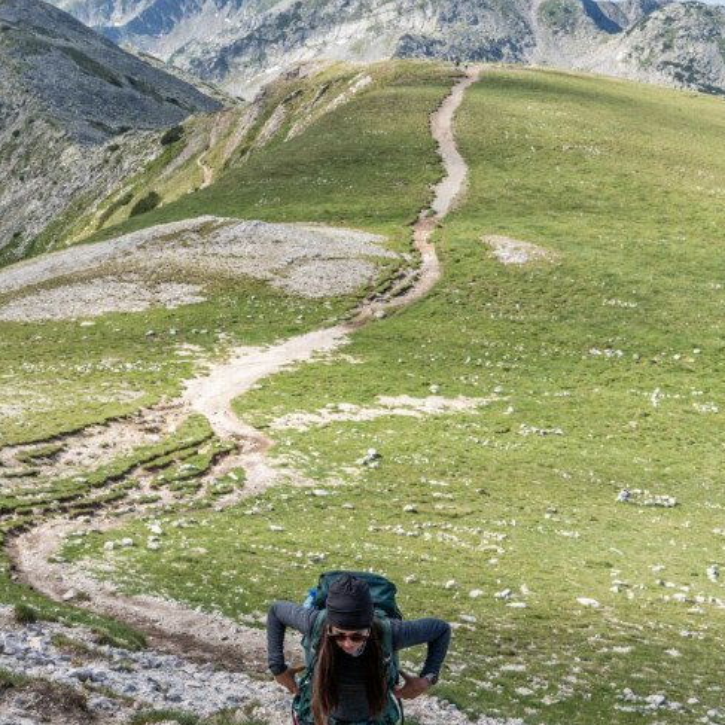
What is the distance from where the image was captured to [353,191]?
262ft

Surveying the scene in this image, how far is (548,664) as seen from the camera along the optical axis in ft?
63.7

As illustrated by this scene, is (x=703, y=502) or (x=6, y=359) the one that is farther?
(x=6, y=359)

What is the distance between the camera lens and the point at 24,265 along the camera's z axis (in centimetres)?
6952

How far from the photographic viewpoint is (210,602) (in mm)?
21168

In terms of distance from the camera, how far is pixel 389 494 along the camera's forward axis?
31261mm

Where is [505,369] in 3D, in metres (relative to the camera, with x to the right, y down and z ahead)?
(8.49, 0.52, 47.00)

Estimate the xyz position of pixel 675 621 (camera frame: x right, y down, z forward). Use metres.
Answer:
(9.15, 7.60, 22.54)

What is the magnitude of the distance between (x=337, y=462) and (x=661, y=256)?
40290 mm

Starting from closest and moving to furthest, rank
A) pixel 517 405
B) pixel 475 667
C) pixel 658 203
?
1. pixel 475 667
2. pixel 517 405
3. pixel 658 203

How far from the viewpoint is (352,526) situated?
2803 centimetres

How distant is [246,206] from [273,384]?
36.4m

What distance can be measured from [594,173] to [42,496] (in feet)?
224

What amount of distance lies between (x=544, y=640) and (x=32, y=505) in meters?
19.1

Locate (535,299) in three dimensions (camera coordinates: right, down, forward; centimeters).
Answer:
(1214, -430, 5621)

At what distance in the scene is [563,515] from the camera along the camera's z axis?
30.2m

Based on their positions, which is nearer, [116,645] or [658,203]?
[116,645]

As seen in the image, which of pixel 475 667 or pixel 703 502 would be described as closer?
pixel 475 667

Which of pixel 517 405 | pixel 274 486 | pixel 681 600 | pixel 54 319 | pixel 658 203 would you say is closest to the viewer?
pixel 681 600

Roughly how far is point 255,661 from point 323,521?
412 inches

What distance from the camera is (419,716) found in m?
15.8

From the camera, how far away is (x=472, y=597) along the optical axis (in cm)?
2285

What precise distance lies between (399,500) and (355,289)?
30905 mm
